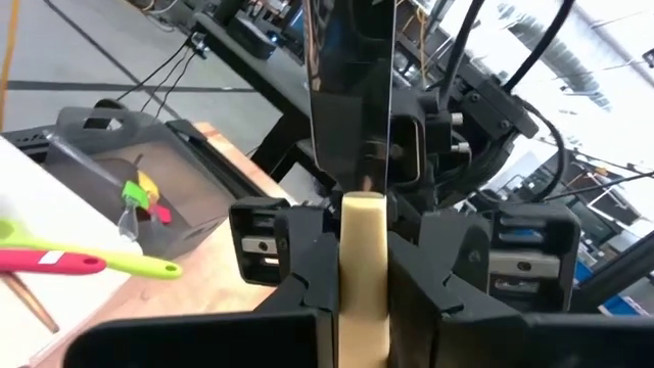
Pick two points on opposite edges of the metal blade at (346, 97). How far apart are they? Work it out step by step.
Real span ~ 2.4 cm
Edge pixels: (310, 97), (389, 97)
Span in the image = 389 - 310 = 79 px
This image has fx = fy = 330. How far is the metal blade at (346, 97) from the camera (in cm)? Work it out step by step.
Distance = focal length * real span / span in the image = 330 * 2.4 / 79 = 10.0 cm
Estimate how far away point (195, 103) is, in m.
2.792
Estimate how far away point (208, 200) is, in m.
0.466
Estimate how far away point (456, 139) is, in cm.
22.5
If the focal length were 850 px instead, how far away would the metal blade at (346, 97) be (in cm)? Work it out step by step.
Distance = focal length * real span / span in the image = 850 * 2.4 / 79 = 25.8 cm
